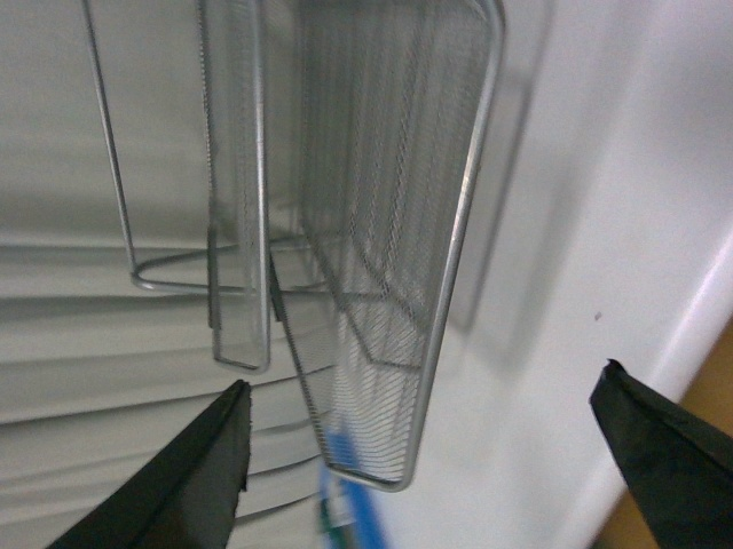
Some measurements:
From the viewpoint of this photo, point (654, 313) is 22 cm away.
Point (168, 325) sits 62 cm from the camera.
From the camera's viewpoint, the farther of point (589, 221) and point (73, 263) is point (73, 263).
